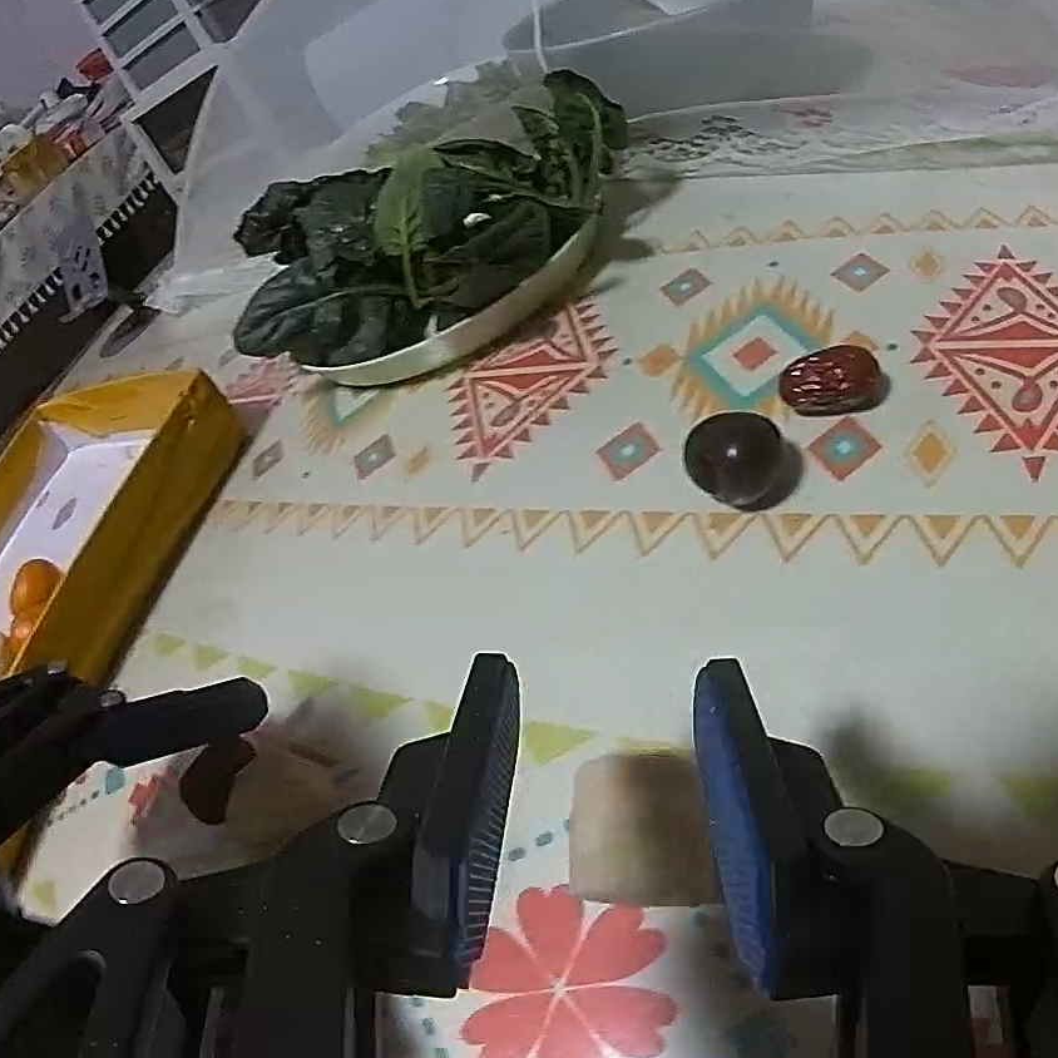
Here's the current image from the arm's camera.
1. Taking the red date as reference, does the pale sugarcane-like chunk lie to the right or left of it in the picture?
left
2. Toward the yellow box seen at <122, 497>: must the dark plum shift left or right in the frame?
left
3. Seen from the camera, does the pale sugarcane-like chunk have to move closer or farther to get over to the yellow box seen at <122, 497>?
farther
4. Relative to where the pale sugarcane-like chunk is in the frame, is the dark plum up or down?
up
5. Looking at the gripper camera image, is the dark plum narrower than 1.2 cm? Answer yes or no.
No.
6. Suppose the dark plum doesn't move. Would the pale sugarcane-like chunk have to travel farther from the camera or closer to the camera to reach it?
farther
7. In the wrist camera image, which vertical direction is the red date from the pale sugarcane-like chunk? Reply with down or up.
up
